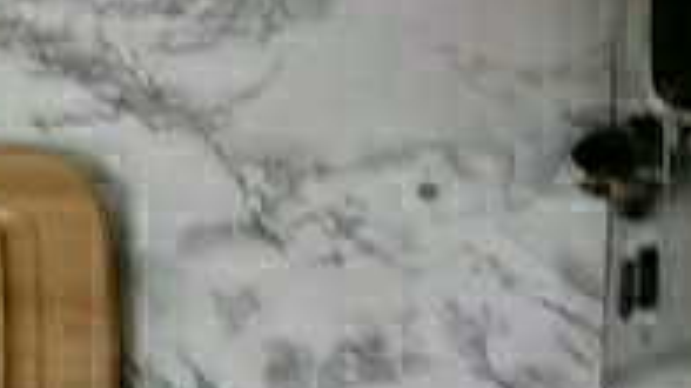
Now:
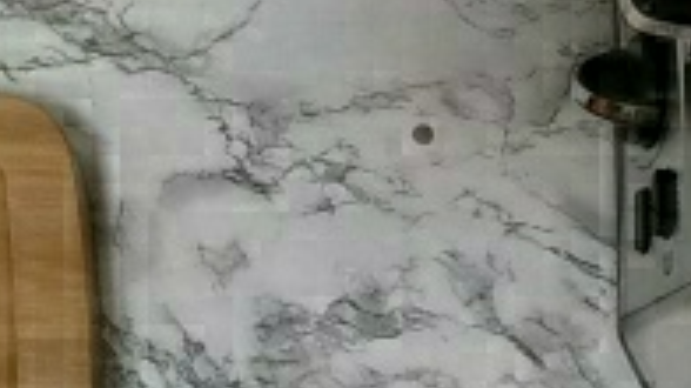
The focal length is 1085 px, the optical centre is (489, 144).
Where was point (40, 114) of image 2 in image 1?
[70, 170]
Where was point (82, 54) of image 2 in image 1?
[113, 112]
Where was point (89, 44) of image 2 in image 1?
[120, 102]
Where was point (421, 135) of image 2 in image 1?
[426, 193]
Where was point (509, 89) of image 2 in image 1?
[511, 151]
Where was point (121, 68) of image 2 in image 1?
[149, 126]
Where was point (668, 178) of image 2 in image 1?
[650, 256]
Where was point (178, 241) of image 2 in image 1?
[195, 289]
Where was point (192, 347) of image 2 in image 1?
[205, 387]
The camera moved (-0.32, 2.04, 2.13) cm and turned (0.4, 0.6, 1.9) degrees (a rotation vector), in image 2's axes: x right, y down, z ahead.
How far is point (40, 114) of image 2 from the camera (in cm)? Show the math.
Match in image 1: (70, 170)
Lens distortion: small
Without the rotation = (70, 170) rotated by (-0.4, -0.6, -1.9) degrees = (58, 192)
Shift in y = 192 - 114 = 78 px
Pixels from centre = 192 - 144 = 48 px
Depth = (focal length * move down - pixels from centre * move ahead) / shift = (1085 * 2.04 - 48 * 2.13) / 78 = (2213.4 - 102.24) / 78 = 2111.16 / 78 = 27.1 cm
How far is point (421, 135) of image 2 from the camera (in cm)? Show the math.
Match in image 1: (426, 193)
Lens distortion: small
Without the rotation = (426, 193) rotated by (-0.4, -0.6, -1.9) degrees = (416, 203)
Shift in y = 203 - 135 = 68 px
Pixels from centre = 203 - 144 = 59 px
Depth = (focal length * move down - pixels from centre * move ahead) / shift = (1085 * 2.04 - 59 * 2.13) / 68 = (2213.4 - 125.67) / 68 = 2087.73 / 68 = 30.7 cm
